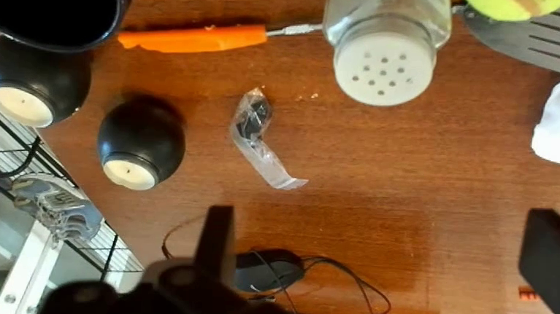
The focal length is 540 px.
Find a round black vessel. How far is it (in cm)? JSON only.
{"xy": [146, 131], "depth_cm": 40.1}
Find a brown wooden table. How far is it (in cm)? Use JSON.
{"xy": [358, 196], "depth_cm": 49.6}
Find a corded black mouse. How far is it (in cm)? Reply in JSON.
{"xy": [269, 269], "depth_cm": 61.0}
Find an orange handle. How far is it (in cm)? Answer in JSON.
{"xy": [205, 40], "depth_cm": 34.3}
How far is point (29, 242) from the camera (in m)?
1.888
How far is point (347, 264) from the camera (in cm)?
62.0
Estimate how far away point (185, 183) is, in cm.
52.5
